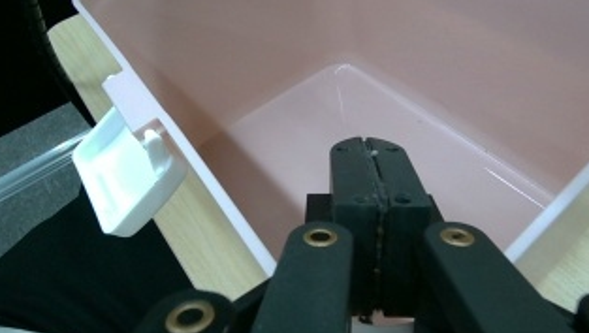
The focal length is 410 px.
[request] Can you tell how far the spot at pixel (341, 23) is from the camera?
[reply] From the viewpoint of this photo, the spot at pixel (341, 23) is 11.1 inches away.
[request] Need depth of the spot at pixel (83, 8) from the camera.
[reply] The camera sees the spot at pixel (83, 8) at a depth of 7.3 inches.
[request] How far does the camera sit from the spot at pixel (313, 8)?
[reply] The estimated depth of the spot at pixel (313, 8) from the camera is 10.9 inches.
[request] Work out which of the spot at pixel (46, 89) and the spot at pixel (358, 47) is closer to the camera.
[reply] Comparing the spot at pixel (46, 89) with the spot at pixel (358, 47), the nearer to the camera is the spot at pixel (358, 47).
